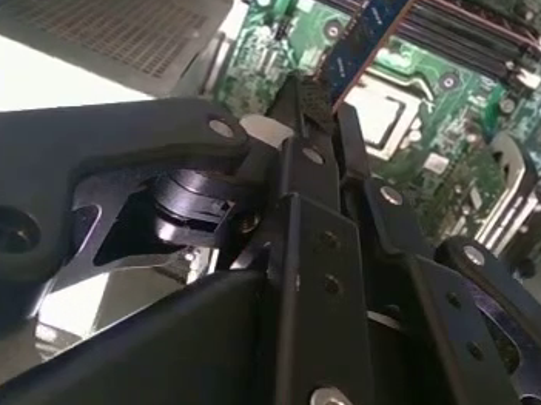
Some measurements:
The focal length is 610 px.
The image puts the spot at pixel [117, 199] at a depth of 9.5cm.
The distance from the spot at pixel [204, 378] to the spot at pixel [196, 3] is 28.8cm.
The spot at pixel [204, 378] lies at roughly 7.0cm from the camera.
